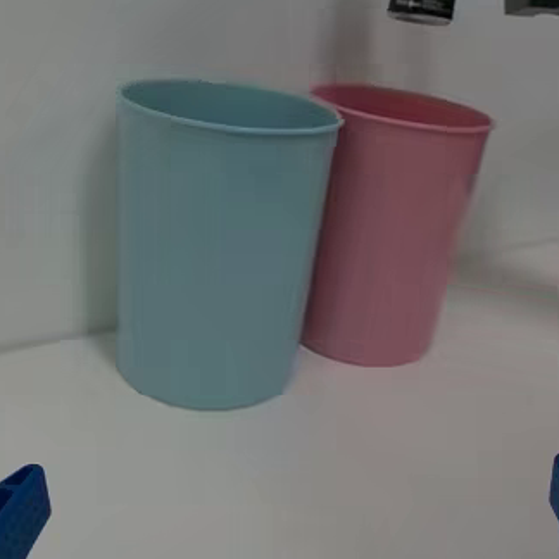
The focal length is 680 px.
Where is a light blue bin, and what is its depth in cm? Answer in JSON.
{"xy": [221, 218], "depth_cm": 43.6}
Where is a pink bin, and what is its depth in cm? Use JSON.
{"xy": [399, 187], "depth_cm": 51.3}
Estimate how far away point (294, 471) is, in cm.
44.6
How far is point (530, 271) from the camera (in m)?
0.843
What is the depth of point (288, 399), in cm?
52.4
